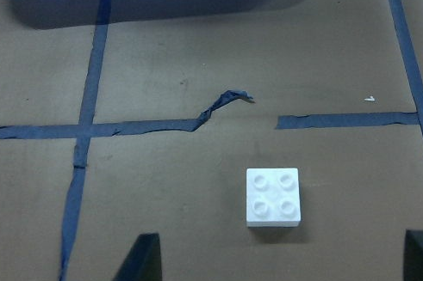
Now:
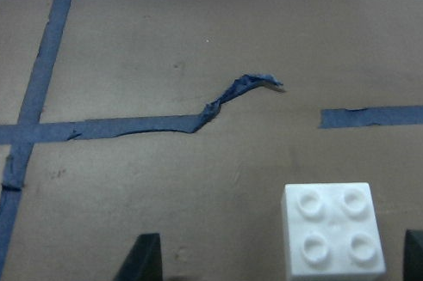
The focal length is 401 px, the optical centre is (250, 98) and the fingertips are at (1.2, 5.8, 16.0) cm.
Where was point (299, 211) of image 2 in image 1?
[253, 185]
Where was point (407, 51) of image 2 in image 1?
[343, 72]
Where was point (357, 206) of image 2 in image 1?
[287, 183]
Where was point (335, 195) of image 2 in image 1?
[276, 175]
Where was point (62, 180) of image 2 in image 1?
[110, 161]
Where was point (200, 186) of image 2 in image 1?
[196, 167]
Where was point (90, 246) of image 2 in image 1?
[129, 202]
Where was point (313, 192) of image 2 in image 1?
[262, 174]
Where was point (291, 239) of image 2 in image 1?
[247, 201]
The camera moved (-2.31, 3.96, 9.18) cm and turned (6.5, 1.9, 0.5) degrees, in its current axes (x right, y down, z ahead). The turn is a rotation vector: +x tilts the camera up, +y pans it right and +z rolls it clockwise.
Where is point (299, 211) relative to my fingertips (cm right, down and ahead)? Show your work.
In image 1: (253, 185)
Lens distortion: small
Corrected for the turn = (253, 185) rotated by (-6.5, -1.9, -0.5) degrees = (241, 234)
Parallax in x = 241 - 299 = -58 px
Pixels from centre = 241 - 250 = -9 px
Depth = (focal length * move right - pixels from centre * move ahead) / parallax = (401 * (-2.31) - (-9) * 9.18) / (-58) = (-926.31 - (-82.62)) / (-58) = -843.69 / (-58) = 14.5 cm
Right of the camera = (x - centre x) * depth / focal length = (299 - 250) * 14.5 / 401 = 1.8 cm
Down from the camera = (y - centre y) * depth / focal length = (211 - 98) * 14.5 / 401 = 4.1 cm
From the fingertips = (right, down, depth) - fingertips = (1.8, 4.1, 14.5) - (1.2, 5.8, 16.0) = (0.6, -1.7, -1.5) cm
Between the fingers? maybe
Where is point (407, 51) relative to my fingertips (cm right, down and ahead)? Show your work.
In image 1: (343, 72)
Lens distortion: small
Corrected for the turn = (343, 72) rotated by (-6.5, -1.9, -0.5) degrees = (329, 117)
Parallax in x = 329 - 407 = -78 px
Pixels from centre = 329 - 250 = 79 px
Depth = (focal length * move right - pixels from centre * move ahead) / parallax = (401 * (-2.31) - 79 * 9.18) / (-78) = (-926.31 - 725.22) / (-78) = -1651.53 / (-78) = 21.2 cm
Right of the camera = (x - centre x) * depth / focal length = (407 - 250) * 21.2 / 401 = 8.3 cm
Down from the camera = (y - centre y) * depth / focal length = (51 - 98) * 21.2 / 401 = -2.5 cm
From the fingertips = (right, down, depth) - fingertips = (8.3, -2.5, 21.2) - (1.2, 5.8, 16.0) = (7.1, -8.3, 5.2) cm
Between the fingers? no
